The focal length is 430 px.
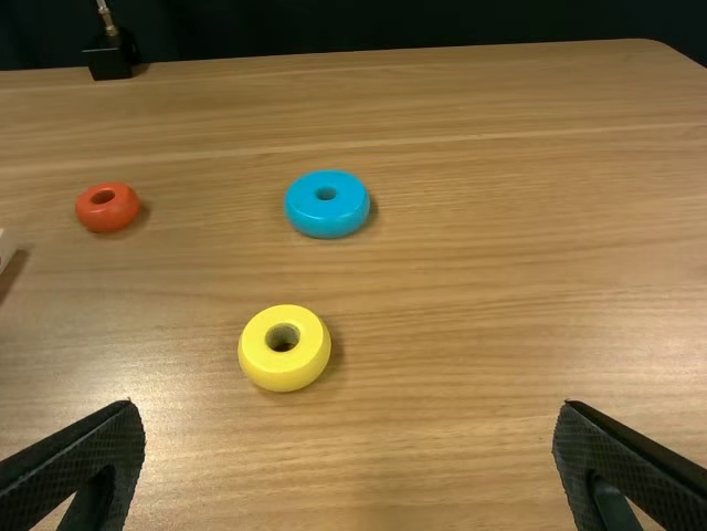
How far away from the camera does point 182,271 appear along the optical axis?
0.288 metres

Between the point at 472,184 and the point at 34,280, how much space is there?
1.079 feet

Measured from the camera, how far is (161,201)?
34.3cm

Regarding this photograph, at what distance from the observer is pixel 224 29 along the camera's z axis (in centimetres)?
60.4

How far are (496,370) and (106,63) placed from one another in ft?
1.790

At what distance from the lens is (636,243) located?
11.74 inches

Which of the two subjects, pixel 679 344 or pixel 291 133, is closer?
pixel 679 344

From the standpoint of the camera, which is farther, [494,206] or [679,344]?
[494,206]

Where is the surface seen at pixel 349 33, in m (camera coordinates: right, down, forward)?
(0.005, -0.335, 0.612)

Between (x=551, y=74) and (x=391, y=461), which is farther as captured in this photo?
(x=551, y=74)

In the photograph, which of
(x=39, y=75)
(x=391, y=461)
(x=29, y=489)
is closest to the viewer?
(x=29, y=489)

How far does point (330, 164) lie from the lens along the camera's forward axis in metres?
0.376

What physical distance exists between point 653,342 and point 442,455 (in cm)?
14.3

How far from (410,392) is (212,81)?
1.449 feet

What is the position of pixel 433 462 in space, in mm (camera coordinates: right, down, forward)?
(41, 91, 199)

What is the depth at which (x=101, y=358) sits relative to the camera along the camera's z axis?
0.242m

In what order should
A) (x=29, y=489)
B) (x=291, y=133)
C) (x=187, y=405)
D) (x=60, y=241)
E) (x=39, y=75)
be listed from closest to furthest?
(x=29, y=489)
(x=187, y=405)
(x=60, y=241)
(x=291, y=133)
(x=39, y=75)

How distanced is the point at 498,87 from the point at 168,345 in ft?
1.414

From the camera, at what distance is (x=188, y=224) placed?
323 mm

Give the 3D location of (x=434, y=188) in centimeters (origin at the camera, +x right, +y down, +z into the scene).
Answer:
(7.1, -6.4, 34.7)

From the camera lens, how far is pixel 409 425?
8.34 inches

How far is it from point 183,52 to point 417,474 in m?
0.646

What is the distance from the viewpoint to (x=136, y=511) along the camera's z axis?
0.613 feet
